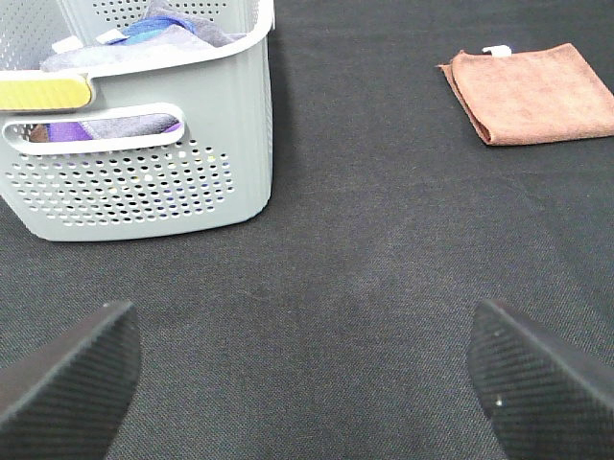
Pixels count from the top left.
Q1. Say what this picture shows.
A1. A grey plastic basket of cloths and a folded brownish-orange cloth sit on a black fabric surface, with two dark gripper fingers at the bottom edge.

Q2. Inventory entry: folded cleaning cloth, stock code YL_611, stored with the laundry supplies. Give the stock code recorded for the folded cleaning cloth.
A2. The stock code is YL_611.

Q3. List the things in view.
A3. In view are a grey basket, several cloths in it, a folded brownish-orange cloth, a black fabric surface and two gripper fingers.

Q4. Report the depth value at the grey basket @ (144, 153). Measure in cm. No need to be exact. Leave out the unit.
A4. 34

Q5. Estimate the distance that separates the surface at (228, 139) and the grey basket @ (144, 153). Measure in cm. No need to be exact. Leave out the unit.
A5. 6

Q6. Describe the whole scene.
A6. The view looks down on a surface covered in black fabric, with a perforated grey basket holding cloths at the upper left. A folded brownish-orange cloth lies at the upper right. Two dark, blurry gripper fingers reach in from the lower corners, and the middle of the surface is empty.

